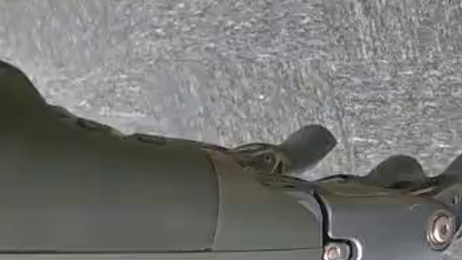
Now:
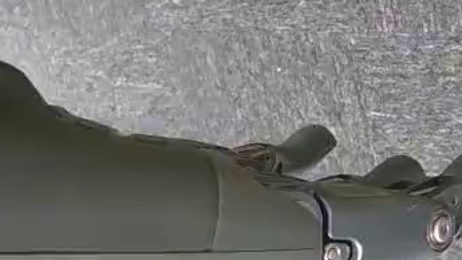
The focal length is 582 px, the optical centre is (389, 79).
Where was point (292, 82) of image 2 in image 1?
[275, 109]
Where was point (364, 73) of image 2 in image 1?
[345, 99]
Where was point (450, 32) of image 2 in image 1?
[428, 58]
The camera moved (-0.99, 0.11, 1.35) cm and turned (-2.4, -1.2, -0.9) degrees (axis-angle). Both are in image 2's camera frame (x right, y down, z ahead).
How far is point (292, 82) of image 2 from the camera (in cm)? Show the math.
In image 1: (275, 109)
Lens distortion: small
Corrected for the turn = (275, 109) rotated by (2.4, 1.2, 0.9) degrees = (287, 83)
Shift in x = 287 − 292 = -5 px, too small to triangulate
Estimated depth ≈ 90.3 cm
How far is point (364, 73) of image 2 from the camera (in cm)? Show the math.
In image 1: (345, 99)
Lens distortion: small
Corrected for the turn = (345, 99) rotated by (2.4, 1.2, 0.9) degrees = (357, 74)
Shift in x = 357 − 364 = -7 px, too small to triangulate
Estimated depth ≈ 81.0 cm
